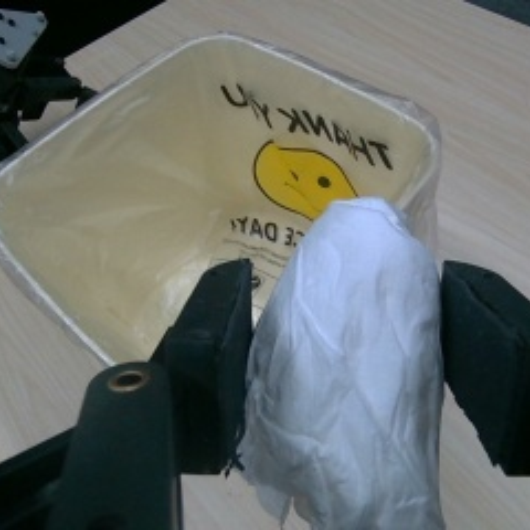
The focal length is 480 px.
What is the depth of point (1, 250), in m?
0.190
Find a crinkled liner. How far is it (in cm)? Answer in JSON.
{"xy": [124, 142], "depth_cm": 25.6}
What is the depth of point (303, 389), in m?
0.084
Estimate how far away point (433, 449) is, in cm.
8.5
